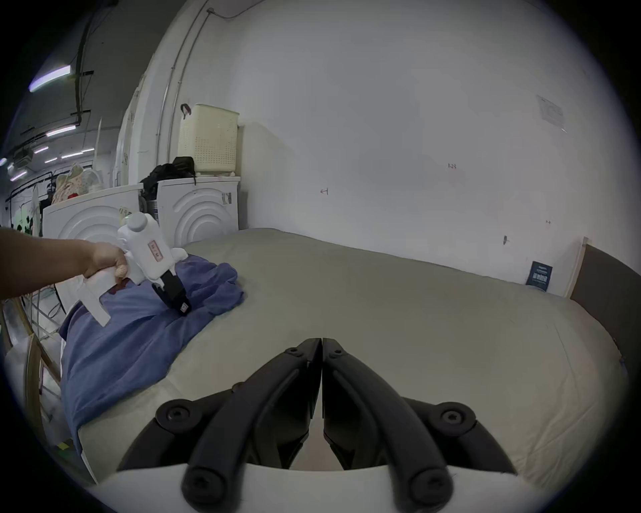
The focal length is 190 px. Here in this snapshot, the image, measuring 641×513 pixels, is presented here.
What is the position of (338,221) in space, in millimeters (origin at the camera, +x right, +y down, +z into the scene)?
(98, -191, 1012)

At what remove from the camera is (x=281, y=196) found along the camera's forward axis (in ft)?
3.756

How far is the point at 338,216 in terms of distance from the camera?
1005 mm

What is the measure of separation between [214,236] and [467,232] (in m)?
1.388

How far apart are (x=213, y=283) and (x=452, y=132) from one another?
43.50 inches

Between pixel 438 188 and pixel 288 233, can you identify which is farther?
pixel 288 233

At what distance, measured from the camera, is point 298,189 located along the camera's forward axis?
42.23 inches

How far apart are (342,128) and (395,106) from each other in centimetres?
30.5

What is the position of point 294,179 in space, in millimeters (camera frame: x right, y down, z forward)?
(-158, -461, 1068)

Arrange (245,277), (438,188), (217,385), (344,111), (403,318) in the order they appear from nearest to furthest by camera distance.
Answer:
1. (217,385)
2. (403,318)
3. (245,277)
4. (438,188)
5. (344,111)

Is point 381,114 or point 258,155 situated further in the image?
point 258,155

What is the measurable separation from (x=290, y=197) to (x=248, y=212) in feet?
1.337

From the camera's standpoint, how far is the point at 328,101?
826 millimetres

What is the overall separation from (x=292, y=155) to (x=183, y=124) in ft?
2.680

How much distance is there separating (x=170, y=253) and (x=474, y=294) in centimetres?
84.4

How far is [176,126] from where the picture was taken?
3.626ft

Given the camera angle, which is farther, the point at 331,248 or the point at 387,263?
the point at 331,248

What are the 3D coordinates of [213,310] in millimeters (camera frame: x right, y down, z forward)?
(-226, 112, 348)

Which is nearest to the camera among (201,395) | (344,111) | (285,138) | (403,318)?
(201,395)

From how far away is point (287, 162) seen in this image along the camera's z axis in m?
1.058

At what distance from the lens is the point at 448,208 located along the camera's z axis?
2.396 ft

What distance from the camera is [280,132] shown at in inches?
40.12

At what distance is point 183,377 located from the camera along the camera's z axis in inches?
7.79
